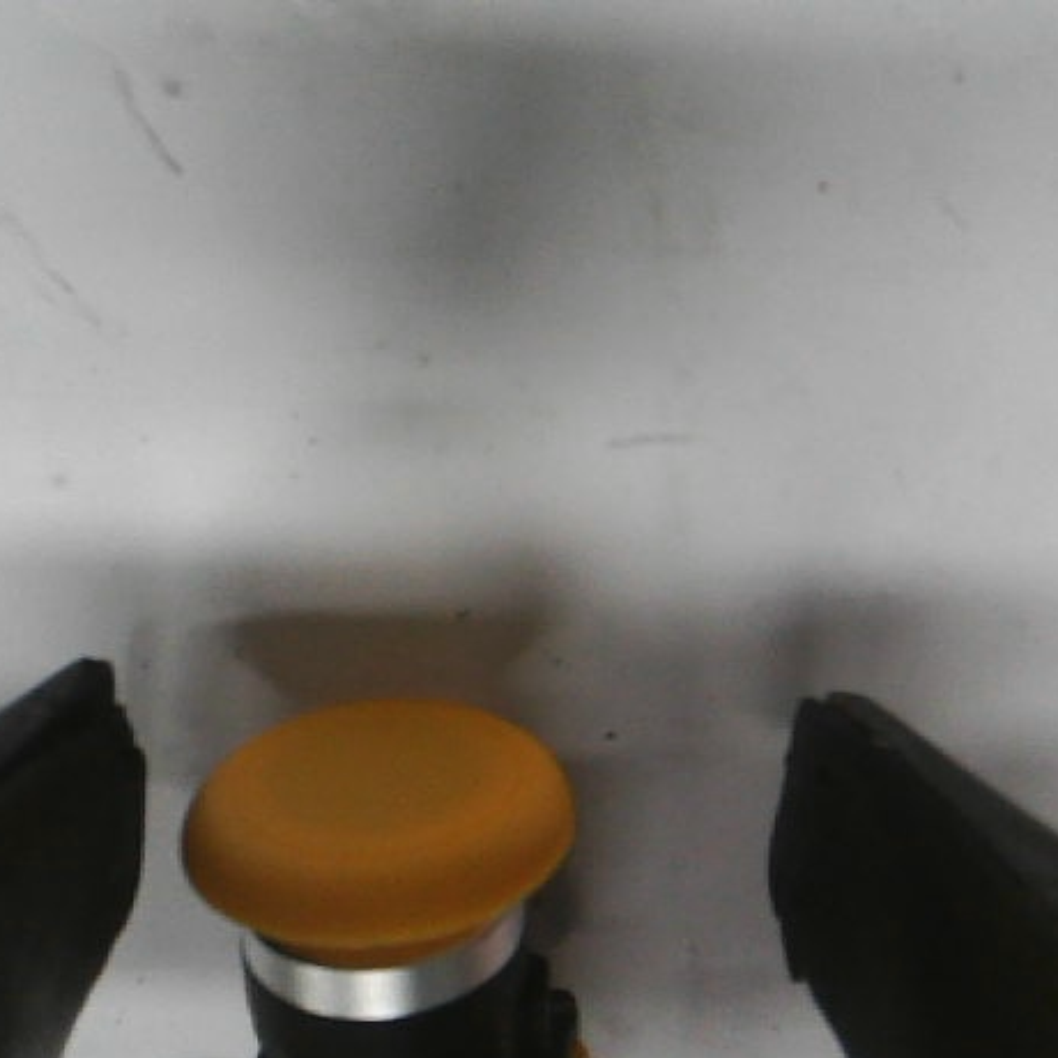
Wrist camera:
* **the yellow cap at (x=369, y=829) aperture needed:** 3.7 cm.
